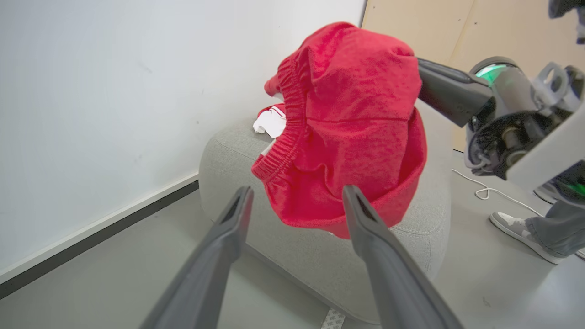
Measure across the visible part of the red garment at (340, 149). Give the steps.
Actual size ≈ 13.8 cm
Edge pixels: (328, 230), (360, 29)
Size in the image = √((360 - 328)² + (230 - 29)²) = 204 px
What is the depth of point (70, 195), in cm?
51.0
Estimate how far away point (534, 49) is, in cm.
108.4
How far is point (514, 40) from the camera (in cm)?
110.8
